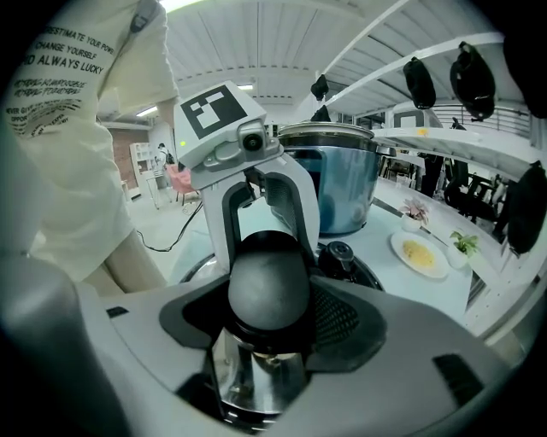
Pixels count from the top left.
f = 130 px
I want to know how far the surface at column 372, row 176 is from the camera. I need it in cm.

19cm

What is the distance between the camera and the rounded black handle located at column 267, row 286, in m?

0.07m

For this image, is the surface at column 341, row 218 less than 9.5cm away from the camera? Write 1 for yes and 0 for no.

0

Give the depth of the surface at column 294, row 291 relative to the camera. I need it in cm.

7cm

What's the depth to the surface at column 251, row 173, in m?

0.14m

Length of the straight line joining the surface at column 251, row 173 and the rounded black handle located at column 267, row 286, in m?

0.11m

